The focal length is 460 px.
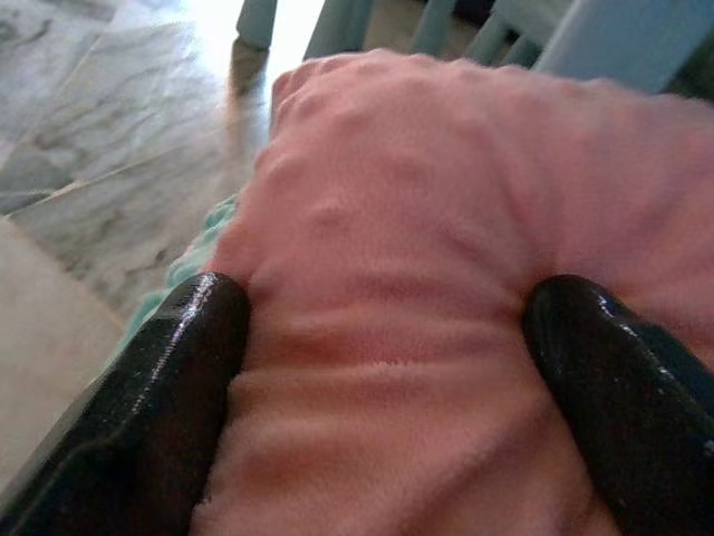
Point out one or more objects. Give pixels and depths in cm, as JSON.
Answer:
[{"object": "pink pillow", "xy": [446, 212], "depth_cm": 9.6}]

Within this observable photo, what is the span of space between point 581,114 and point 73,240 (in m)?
0.619

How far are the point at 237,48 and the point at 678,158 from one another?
0.981 meters

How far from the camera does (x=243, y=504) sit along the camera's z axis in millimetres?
71

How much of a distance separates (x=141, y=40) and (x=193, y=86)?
0.152 m

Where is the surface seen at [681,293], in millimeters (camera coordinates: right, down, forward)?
(68, 6, 98)

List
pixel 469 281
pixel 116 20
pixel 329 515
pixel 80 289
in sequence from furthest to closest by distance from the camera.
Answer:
pixel 116 20 > pixel 80 289 > pixel 469 281 > pixel 329 515

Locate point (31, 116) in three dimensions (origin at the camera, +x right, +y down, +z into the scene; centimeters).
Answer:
(-49.6, -22.5, 67.9)

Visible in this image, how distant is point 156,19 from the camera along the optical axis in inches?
35.75

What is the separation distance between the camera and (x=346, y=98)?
10.9 cm

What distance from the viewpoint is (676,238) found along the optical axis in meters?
0.103

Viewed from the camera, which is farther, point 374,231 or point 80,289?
point 80,289

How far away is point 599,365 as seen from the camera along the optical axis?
0.073 m

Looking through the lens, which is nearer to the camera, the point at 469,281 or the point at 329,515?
the point at 329,515

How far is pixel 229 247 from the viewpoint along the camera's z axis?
107 millimetres

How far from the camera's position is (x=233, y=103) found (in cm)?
83.9

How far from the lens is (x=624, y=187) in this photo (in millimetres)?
106

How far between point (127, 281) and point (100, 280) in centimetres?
2.9
